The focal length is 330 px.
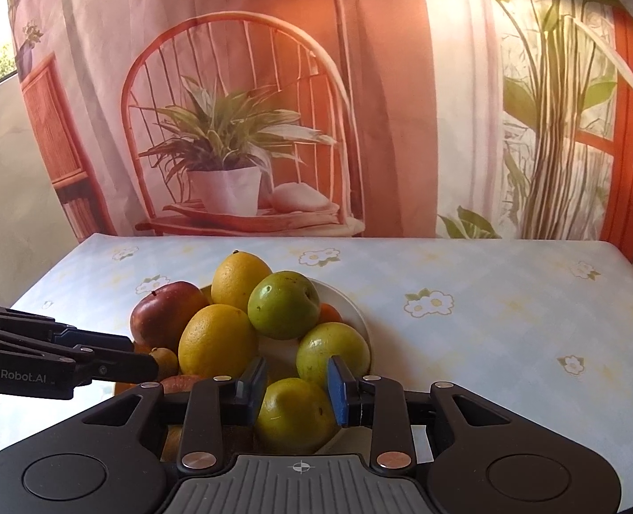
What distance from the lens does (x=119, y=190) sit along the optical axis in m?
0.583

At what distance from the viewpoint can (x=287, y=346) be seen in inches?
9.80

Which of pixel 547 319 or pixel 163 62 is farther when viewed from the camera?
pixel 163 62

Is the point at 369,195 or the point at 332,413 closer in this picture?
the point at 332,413

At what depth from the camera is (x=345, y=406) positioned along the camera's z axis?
9.3 cm

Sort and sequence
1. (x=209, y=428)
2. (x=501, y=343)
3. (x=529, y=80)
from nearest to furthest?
1. (x=209, y=428)
2. (x=501, y=343)
3. (x=529, y=80)

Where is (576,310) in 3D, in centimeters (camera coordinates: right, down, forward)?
(24.5, 4.3, 23.7)

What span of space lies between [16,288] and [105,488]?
116.7 cm

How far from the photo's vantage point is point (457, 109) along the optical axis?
37.4 centimetres

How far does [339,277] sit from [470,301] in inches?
5.14

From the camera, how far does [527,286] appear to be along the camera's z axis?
0.911 feet

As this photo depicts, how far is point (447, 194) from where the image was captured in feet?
1.463

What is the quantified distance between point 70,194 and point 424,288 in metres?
0.770

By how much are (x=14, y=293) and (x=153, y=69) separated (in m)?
0.887

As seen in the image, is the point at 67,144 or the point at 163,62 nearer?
the point at 163,62

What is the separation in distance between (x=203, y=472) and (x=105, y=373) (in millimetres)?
132

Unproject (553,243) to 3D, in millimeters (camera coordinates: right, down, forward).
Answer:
(293, -24, 335)

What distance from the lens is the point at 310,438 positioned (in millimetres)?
154

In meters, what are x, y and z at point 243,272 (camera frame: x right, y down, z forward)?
(-0.057, 0.012, 0.255)

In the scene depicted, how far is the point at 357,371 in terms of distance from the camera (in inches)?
7.33

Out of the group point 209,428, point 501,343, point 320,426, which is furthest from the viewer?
point 501,343

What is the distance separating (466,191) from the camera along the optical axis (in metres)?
0.435

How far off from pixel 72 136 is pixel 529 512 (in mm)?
788
